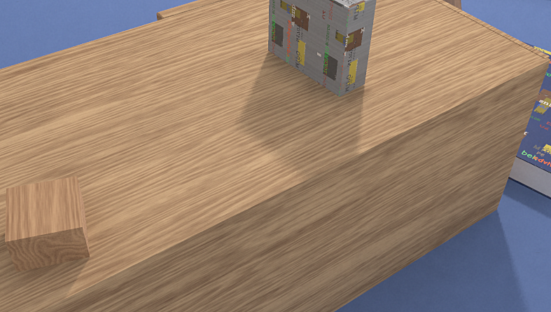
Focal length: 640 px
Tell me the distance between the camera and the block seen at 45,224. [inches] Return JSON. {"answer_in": 13.9}
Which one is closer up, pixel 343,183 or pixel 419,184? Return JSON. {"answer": "pixel 343,183"}
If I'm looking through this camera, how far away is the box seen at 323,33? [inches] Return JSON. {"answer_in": 18.8}
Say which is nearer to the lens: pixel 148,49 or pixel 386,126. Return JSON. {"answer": "pixel 386,126"}
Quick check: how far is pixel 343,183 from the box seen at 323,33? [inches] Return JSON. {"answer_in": 4.5}
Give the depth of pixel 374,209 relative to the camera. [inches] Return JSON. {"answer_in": 19.8}
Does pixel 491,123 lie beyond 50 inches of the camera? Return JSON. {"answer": false}
